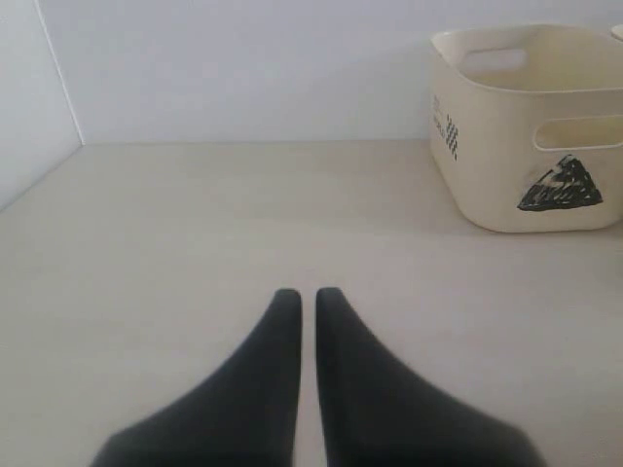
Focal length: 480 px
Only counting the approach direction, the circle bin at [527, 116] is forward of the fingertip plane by 10.9 inches.
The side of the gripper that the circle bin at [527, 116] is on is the right.
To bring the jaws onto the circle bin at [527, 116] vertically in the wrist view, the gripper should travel 0.4 inches up.
